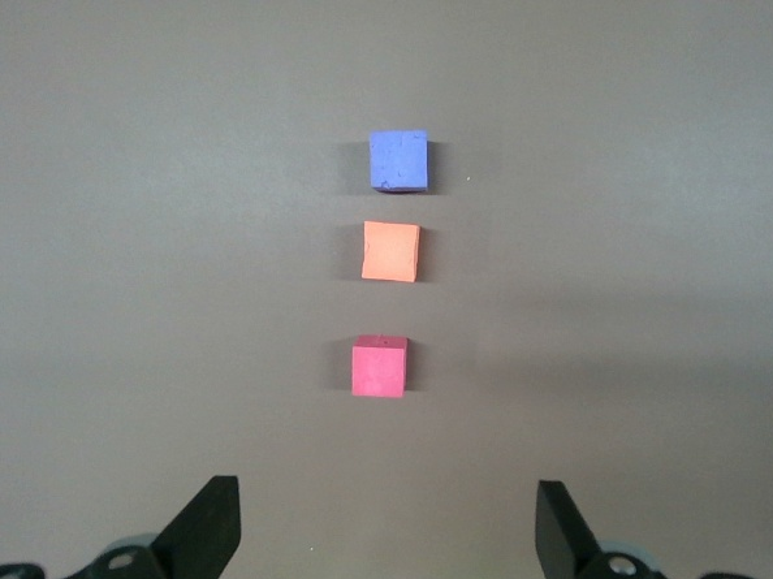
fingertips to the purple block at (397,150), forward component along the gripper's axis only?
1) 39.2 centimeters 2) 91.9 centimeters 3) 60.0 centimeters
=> 1
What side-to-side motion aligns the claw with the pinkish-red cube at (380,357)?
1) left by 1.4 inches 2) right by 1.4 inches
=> 1
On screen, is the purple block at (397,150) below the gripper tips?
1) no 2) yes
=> 1
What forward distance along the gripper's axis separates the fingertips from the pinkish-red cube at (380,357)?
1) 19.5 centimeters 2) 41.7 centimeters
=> 2
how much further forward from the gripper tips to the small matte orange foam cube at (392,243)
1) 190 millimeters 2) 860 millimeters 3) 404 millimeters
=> 3
